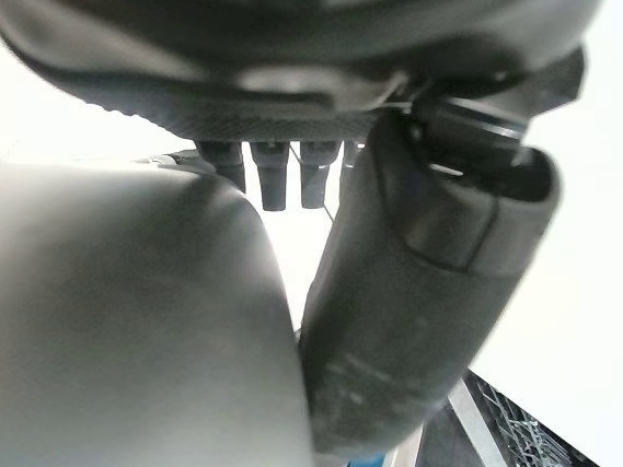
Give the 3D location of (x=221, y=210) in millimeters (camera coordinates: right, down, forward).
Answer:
(-25, -6, 94)

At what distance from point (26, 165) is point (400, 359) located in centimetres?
8.6

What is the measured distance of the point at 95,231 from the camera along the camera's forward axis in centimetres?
6.4

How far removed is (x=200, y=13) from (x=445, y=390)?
0.228ft

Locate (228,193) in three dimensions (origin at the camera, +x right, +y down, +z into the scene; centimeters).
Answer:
(-2.8, -1.4, 11.4)

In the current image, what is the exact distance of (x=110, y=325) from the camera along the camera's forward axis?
5.2cm

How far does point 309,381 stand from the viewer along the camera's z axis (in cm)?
6.6

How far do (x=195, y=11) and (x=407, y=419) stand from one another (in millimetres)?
73

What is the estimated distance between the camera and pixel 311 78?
53 millimetres

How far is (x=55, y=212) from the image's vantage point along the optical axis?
64mm

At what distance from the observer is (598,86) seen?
13.4 centimetres

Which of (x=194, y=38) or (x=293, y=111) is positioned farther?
(x=293, y=111)

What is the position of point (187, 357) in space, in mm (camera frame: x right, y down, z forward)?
(-20, 20, 52)

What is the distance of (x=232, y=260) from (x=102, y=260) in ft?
0.080

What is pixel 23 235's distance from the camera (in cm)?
5.9

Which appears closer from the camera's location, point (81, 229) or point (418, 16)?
point (418, 16)

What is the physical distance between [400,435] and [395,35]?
71mm

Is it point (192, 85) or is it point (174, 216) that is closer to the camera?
point (192, 85)

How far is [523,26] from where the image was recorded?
40mm

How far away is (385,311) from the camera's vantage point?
0.052 m
